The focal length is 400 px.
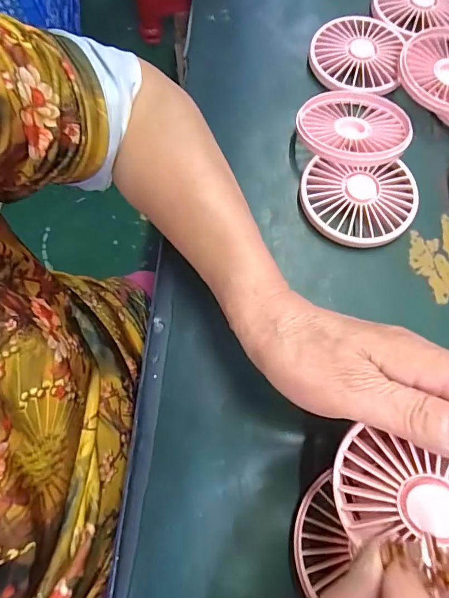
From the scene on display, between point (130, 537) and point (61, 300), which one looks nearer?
point (130, 537)

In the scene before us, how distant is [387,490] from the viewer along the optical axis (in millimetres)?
190

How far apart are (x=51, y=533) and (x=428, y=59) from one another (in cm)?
46.2

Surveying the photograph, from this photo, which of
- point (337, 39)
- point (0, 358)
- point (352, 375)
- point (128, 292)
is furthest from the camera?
point (128, 292)

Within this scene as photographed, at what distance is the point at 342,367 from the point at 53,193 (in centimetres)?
103.9

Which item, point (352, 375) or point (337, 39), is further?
point (337, 39)

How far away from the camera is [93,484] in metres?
0.29

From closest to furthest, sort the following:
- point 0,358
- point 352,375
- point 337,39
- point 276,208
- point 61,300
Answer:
point 352,375, point 0,358, point 61,300, point 276,208, point 337,39

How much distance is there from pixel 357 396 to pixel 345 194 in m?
0.18

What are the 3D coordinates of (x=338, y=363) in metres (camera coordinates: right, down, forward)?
(0.050, 0.026, 0.175)

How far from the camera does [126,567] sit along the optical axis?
0.808ft

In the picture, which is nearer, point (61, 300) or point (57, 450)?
point (57, 450)

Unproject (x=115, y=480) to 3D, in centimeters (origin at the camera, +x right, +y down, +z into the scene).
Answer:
(-8.0, 13.3, 31.7)

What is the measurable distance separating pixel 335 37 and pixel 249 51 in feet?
0.26

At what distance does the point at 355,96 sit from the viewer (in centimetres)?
32.9

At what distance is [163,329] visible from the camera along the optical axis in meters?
0.28

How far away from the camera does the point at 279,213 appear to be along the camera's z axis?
30.6 centimetres

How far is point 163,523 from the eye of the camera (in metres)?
0.25

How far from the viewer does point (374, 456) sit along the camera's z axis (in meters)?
0.19

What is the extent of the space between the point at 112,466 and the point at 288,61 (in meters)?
0.37

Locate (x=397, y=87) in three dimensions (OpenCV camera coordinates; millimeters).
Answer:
(154, -190, 333)

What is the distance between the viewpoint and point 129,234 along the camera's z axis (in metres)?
1.08

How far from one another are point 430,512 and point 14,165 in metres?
0.26
